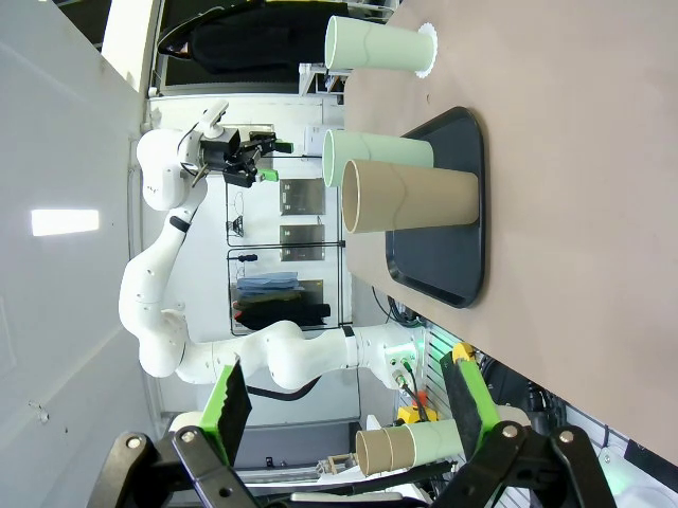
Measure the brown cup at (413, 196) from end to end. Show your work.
Real span ≈ 16.7 cm
Opposite edges: (341, 196), (478, 196)
Apparent span = 478 - 341 = 137 px
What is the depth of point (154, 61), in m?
4.078
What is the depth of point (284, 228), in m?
4.461
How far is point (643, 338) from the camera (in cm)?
22.2
